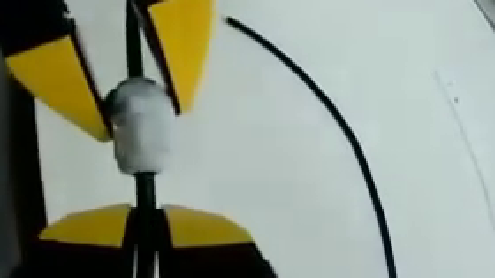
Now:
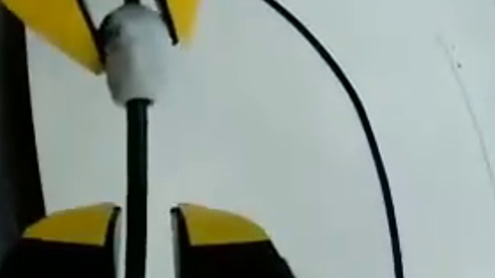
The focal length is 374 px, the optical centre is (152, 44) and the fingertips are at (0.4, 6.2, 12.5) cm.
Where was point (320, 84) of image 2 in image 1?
[319, 128]
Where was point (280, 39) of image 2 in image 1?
[280, 86]
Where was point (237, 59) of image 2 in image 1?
[239, 106]
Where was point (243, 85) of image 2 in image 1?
[244, 132]
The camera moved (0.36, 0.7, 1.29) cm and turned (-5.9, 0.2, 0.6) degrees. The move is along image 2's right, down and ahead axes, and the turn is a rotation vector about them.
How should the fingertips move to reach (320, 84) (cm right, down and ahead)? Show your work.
Match in image 1: (319, 128)
Lens distortion: too large to triangulate
Depth ≈ 31.5 cm
Right of the camera ≈ 15.3 cm
Down from the camera ≈ 3.6 cm
Offset = (right, down, depth) − fingertips = (15.3, 3.6, 31.5) − (0.4, 6.2, 12.5) = (14.9, -2.6, 19.0) cm
Between the fingers? no
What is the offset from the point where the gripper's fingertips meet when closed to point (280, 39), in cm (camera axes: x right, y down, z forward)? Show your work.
Match in image 1: (280, 86)
Lens distortion: small
Corrected for the turn = (280, 86) rotated by (5.9, -0.2, -0.6) degrees = (278, 46)
Disparity in y = 46 − 39 = 7 px, too small to triangulate
Depth ≈ 32.7 cm
Right of the camera ≈ 11.6 cm
Down from the camera ≈ -0.4 cm
Offset = (right, down, depth) − fingertips = (11.6, -0.4, 32.7) − (0.4, 6.2, 12.5) = (11.2, -6.6, 20.2) cm
Between the fingers? no
